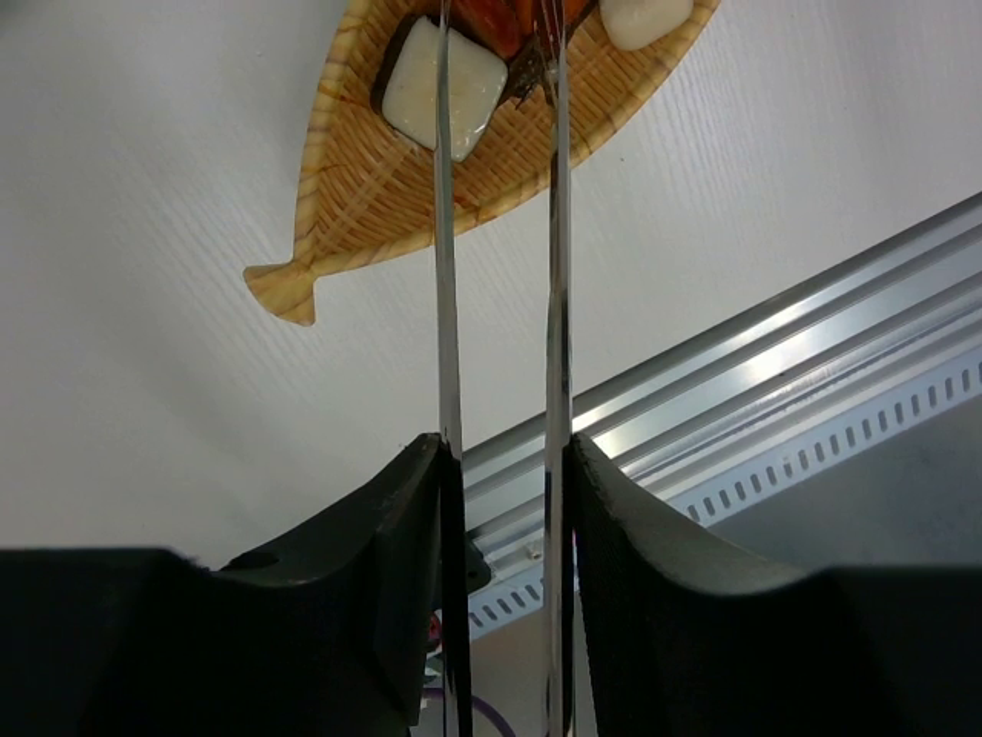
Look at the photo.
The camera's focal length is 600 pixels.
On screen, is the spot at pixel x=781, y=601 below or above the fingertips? below
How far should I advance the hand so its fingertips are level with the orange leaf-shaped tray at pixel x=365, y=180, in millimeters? 137 millimeters
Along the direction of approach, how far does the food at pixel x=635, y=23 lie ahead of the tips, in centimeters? 16.7 centimeters
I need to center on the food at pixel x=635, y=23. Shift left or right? right
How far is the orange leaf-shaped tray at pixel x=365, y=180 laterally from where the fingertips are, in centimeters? 5.7 centimeters left
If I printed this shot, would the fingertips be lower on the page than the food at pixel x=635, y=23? yes
